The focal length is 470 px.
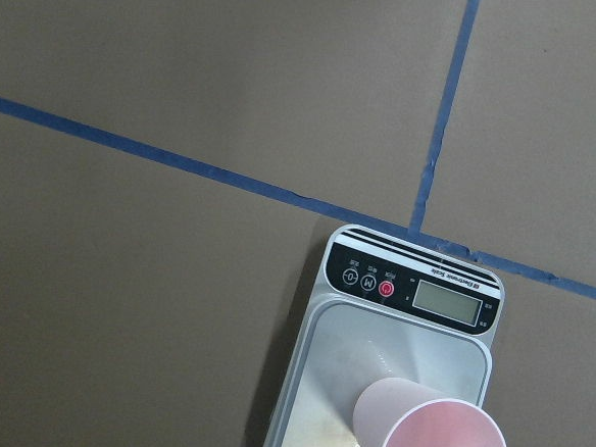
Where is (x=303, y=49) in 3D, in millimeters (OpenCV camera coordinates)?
(4, -136, 373)

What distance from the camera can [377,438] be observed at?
0.896 feet

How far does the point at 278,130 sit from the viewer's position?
14.52 inches

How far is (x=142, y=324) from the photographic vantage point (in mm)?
352

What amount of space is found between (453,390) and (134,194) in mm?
281

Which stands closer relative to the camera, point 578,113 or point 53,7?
point 53,7

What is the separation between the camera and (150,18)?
35.7cm

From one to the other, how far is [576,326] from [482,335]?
0.326 feet

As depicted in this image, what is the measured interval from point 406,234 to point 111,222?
0.227 m

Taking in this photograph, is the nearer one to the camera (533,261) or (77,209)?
(77,209)

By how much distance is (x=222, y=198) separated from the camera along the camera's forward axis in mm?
362

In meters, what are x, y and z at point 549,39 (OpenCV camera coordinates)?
(0.215, -0.157, 0.403)

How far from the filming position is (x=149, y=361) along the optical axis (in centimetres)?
35.2

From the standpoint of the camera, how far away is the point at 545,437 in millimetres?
395

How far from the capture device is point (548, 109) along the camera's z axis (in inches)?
15.82

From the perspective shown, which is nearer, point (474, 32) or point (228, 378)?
point (228, 378)

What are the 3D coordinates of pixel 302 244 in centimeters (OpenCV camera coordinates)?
(0.4, 1.6, 36.9)

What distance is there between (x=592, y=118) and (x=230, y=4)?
319 mm

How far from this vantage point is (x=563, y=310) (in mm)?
400

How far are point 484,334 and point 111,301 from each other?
285mm

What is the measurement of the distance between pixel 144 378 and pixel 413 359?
0.200m
